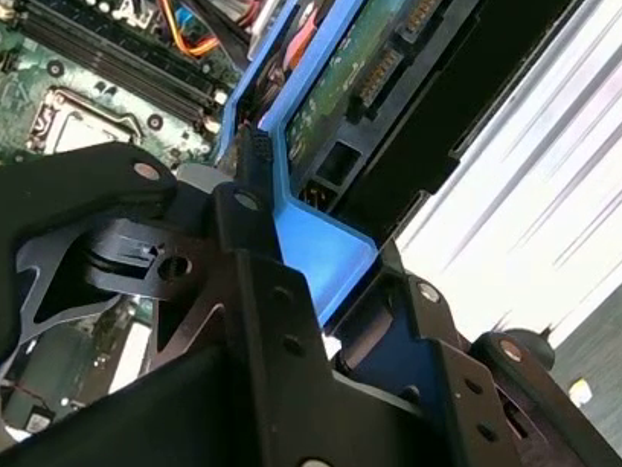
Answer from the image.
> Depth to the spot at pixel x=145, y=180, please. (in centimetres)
Maybe 10.4 cm.
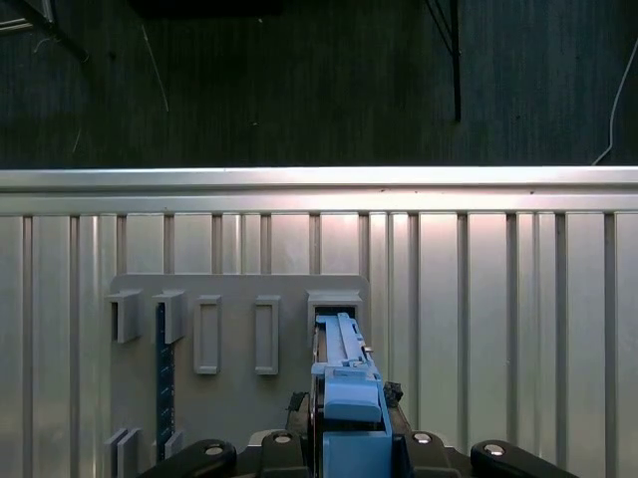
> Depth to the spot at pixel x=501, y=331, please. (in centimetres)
Maybe 31.7 cm.
